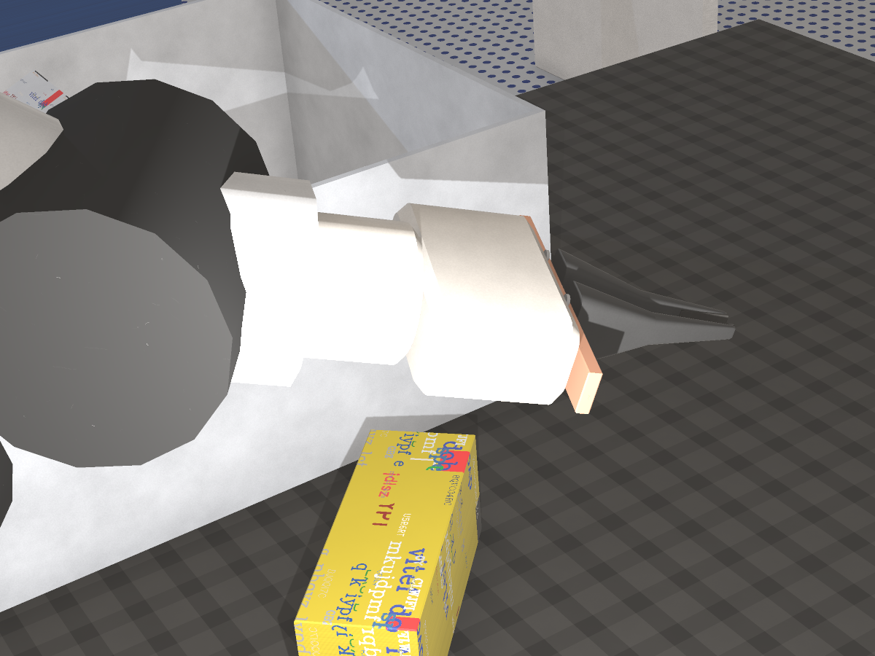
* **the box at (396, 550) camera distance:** 93.0 centimetres.
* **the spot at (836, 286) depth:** 131.3 centimetres.
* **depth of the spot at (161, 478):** 105.6 centimetres.
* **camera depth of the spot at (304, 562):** 105.0 centimetres.
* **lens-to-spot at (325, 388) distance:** 110.4 centimetres.
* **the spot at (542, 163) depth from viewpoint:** 113.2 centimetres.
